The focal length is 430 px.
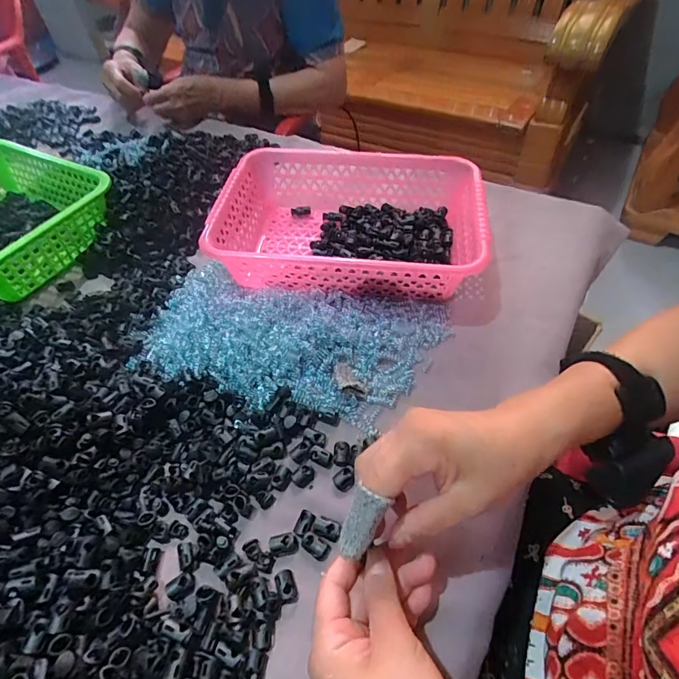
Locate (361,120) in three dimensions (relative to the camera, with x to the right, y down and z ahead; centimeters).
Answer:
(7.5, -75.1, 147.2)

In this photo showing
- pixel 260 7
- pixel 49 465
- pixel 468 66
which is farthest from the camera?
pixel 468 66

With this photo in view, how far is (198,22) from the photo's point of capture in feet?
3.056

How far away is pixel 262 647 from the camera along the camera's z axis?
11.59 inches

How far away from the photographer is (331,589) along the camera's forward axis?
0.273 meters

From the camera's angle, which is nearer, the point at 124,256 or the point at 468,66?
the point at 124,256

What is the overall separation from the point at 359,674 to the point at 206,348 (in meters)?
0.303

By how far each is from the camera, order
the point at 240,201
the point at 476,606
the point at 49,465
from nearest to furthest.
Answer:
the point at 476,606 < the point at 49,465 < the point at 240,201

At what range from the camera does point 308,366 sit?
43.1cm

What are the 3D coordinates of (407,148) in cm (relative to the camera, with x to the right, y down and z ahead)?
(23.3, -65.1, 146.7)

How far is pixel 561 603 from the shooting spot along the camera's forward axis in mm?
314

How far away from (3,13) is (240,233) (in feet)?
5.629

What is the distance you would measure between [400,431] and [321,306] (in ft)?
0.765

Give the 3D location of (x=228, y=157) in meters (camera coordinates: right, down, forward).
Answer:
(-0.180, -0.294, 0.695)

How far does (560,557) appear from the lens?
1.207 ft

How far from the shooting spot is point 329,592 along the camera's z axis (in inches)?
10.67

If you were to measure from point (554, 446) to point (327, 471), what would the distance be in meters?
0.188

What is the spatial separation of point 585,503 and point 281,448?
0.307 m

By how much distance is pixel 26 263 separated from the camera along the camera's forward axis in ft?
1.729

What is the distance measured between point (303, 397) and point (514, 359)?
219 millimetres

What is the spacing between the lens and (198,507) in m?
0.354

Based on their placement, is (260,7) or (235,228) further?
(260,7)

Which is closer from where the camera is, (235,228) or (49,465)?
(49,465)
